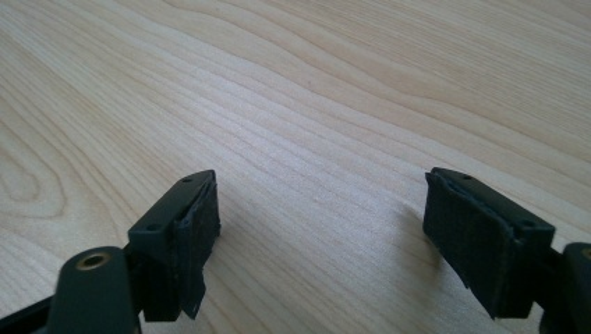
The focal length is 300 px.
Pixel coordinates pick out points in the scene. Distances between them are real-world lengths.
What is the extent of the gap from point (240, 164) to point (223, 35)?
0.078 meters

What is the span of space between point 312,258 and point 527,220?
5.9 cm

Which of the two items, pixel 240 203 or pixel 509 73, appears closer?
pixel 240 203

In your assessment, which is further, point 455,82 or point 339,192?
point 455,82

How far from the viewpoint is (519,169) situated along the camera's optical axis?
11.3 centimetres

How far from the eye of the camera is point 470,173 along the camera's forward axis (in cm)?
11.3

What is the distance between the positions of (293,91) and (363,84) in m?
0.032

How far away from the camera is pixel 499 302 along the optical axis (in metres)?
0.062

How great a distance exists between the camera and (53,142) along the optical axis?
0.123m

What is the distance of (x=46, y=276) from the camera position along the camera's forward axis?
0.318ft

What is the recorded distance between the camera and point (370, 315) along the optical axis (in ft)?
0.297

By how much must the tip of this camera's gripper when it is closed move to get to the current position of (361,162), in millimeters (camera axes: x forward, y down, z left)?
(4, -8, -17)

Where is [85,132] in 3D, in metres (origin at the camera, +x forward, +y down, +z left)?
(0.125, -0.014, 0.087)

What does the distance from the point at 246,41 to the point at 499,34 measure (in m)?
0.129

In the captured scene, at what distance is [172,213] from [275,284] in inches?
1.76

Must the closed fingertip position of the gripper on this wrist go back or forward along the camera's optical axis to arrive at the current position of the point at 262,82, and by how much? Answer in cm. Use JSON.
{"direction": "forward", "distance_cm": 2.5}

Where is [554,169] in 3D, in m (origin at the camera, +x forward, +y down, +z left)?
(0.113, 0.001, -0.097)

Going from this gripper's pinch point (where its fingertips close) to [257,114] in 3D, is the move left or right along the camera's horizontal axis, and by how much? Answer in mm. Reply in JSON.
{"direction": "left", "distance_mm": 25}

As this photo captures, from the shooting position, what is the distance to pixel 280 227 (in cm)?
10.4

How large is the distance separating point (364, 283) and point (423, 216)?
32mm

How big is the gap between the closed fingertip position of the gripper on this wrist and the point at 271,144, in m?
0.026

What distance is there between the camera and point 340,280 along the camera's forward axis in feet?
0.313

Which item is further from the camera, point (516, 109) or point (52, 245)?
point (516, 109)

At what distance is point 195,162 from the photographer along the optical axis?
0.118m

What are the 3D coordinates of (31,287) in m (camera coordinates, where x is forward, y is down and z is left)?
(0.095, 0.038, 0.083)
